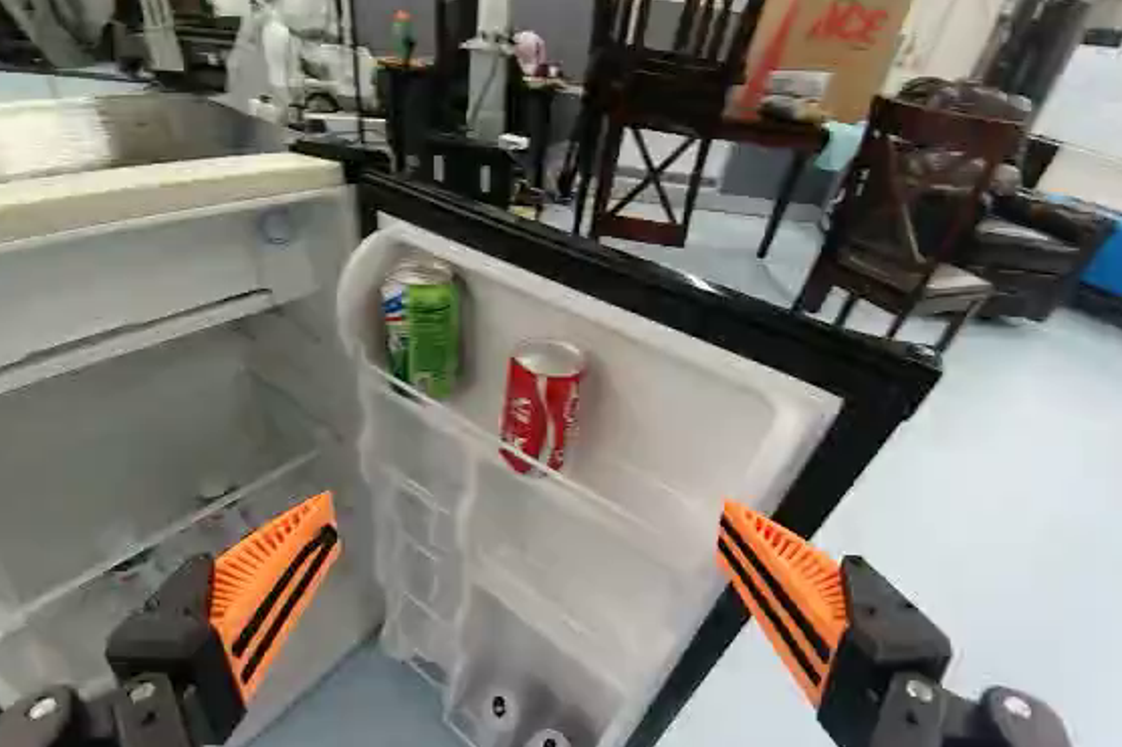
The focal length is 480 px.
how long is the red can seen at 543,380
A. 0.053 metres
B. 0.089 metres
B
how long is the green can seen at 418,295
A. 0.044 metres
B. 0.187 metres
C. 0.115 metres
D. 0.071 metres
C
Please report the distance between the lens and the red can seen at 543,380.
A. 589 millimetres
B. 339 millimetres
B
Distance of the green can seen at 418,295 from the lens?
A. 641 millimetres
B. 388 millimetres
B
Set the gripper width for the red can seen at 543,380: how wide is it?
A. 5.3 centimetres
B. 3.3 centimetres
A
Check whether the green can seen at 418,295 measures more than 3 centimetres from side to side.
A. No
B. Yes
B
